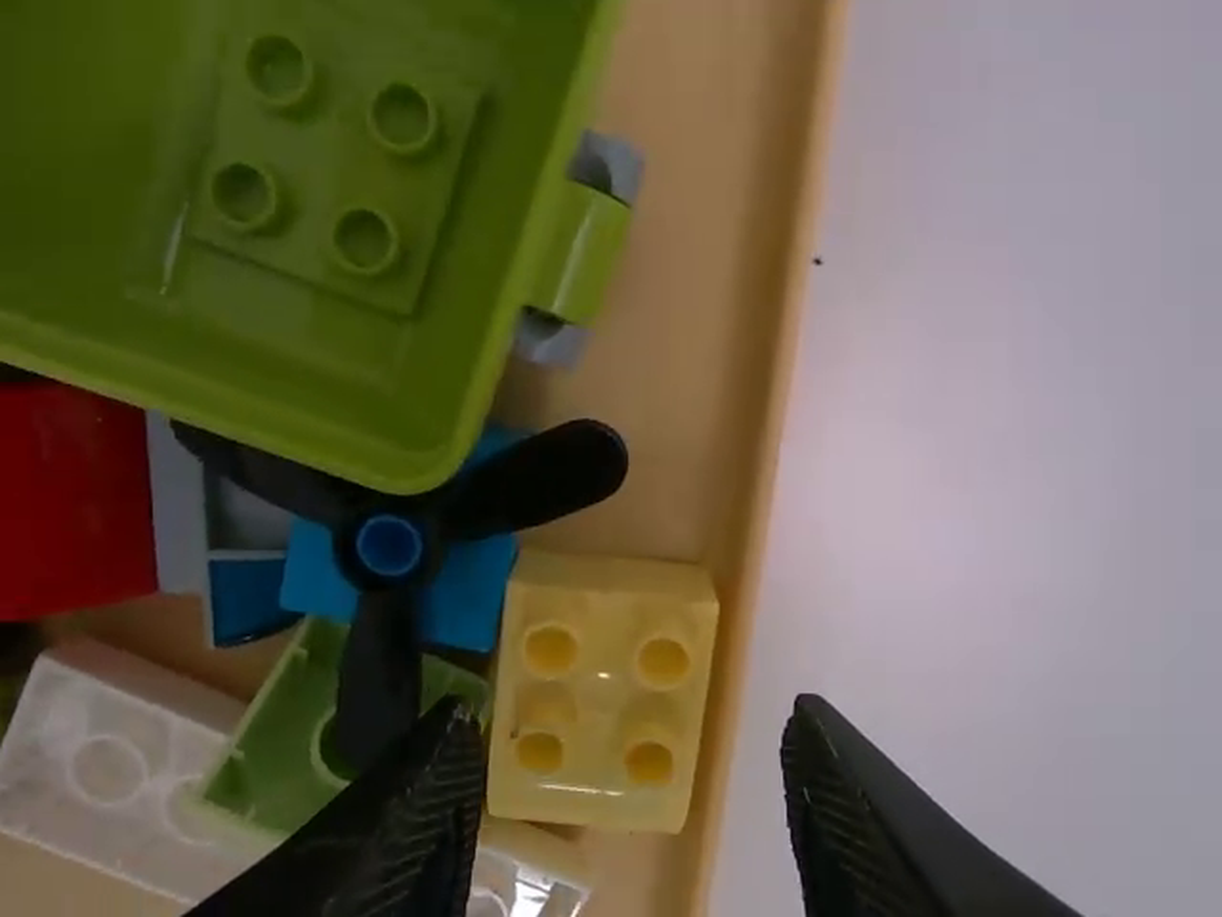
Query: Pulling a string tight with the black propeller as the anchor and the red block at (75, 501) as the far end, which way does it stretch in the image, left or right?
A: left B: right
Result: A: left
Query: Which way would you flick the white block at (96, 767), right or left from the camera's view, to widen its gap to the black propeller?
A: right B: left
Result: B: left
Query: If the red block at (75, 501) slid steadily leftward across the picture while the pale yellow block at (608, 694) stayed put, would their side-to-side gap shrink at first?
A: no B: yes
Result: A: no
Query: Making a two-panel strip of the white block at (96, 767) and the pale yellow block at (608, 694) arranged as they are in the photo, which panel goes on the left, the white block at (96, 767) or the pale yellow block at (608, 694)?
A: the white block B: the pale yellow block
Result: A: the white block
